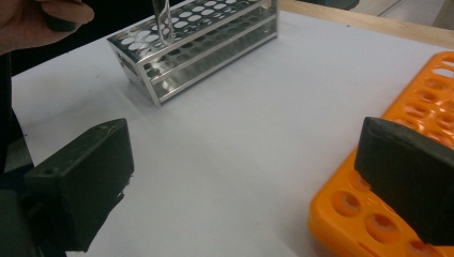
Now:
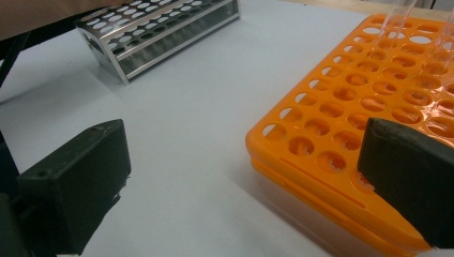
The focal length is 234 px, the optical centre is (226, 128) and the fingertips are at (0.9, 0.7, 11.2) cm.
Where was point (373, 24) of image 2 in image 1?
[445, 63]
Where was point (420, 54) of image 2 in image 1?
out of view
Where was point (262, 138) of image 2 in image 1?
[332, 211]
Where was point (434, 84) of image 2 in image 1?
out of view
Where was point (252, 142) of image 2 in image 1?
[320, 214]
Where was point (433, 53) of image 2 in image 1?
out of view
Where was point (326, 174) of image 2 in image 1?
out of view
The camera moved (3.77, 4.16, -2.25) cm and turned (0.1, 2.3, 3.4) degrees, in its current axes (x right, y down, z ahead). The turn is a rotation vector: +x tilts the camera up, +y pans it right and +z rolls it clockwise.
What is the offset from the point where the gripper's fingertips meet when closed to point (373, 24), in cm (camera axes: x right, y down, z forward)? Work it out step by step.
Match in image 1: (445, 63)
Lens distortion: small
Without the rotation = (445, 63) rotated by (-0.1, -2.3, -3.4) degrees = (424, 54)
Disparity in x = 424 - 373 = 51 px
Pixels from centre = 424 - 226 = 198 px
Depth = (focal length * move right - pixels from centre * move ahead) / disparity = (234 * 3.77 - 198 * (-2.25)) / 51 = (882.18 - (-445.5)) / 51 = 1327.68 / 51 = 26.0 cm
Right of the camera ~ 16.5 cm
Down from the camera ~ -11.8 cm
From the fingertips = (right, down, depth) - fingertips = (16.5, -11.8, 26.0) - (0.9, 0.7, 11.2) = (15.6, -12.5, 14.8) cm
Would closing now pinch that exact spot? no
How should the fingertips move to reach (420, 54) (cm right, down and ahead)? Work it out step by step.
Match in image 1: out of view, so can't triangulate
Depth by eye ~ 20.9 cm
Right of the camera ~ 17.5 cm
Down from the camera ~ -6.7 cm
From the fingertips = (right, down, depth) - fingertips = (17.5, -6.7, 20.9) - (0.9, 0.7, 11.2) = (16.6, -7.4, 9.7) cm
Would closing now pinch that exact spot? no
